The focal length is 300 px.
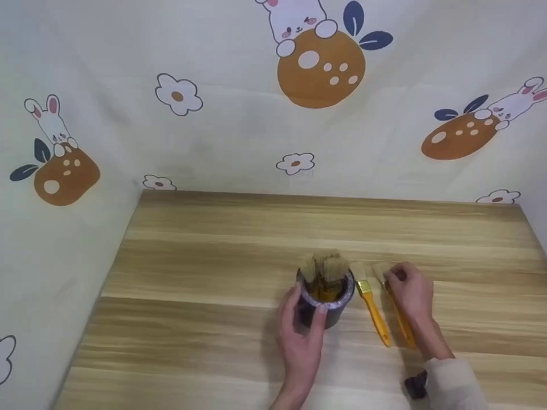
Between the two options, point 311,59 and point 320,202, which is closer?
point 311,59

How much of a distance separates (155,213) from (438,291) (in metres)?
0.695

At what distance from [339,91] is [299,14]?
5.16 inches

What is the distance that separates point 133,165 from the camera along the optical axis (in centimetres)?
72.1

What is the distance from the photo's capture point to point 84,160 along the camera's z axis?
1.801 feet

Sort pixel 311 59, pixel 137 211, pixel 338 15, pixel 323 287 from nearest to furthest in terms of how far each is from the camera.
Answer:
pixel 338 15 → pixel 311 59 → pixel 323 287 → pixel 137 211

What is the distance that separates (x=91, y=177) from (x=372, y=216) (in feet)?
2.115

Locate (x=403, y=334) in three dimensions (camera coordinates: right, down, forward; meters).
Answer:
(0.256, 0.255, 0.597)

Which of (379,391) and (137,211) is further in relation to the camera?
(137,211)

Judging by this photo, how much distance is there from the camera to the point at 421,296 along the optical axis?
0.560 metres

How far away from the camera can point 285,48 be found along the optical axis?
431 mm

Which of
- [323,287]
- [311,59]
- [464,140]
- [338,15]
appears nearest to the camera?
[338,15]

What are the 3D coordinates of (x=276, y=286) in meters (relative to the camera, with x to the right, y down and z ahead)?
(0.005, 0.182, 0.664)

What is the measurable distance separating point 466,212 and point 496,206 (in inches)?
3.36

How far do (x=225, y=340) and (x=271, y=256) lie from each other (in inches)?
8.22

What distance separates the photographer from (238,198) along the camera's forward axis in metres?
0.798

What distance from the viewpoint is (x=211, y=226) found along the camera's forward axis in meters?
0.748

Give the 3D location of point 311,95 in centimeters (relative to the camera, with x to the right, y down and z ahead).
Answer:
(6.2, -17.9, 49.0)

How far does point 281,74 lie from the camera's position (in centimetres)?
46.5

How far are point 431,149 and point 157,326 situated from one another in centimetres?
67.3

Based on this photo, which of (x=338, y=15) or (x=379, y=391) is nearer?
(x=338, y=15)

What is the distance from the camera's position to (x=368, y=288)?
2.141 feet

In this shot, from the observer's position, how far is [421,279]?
0.581 metres
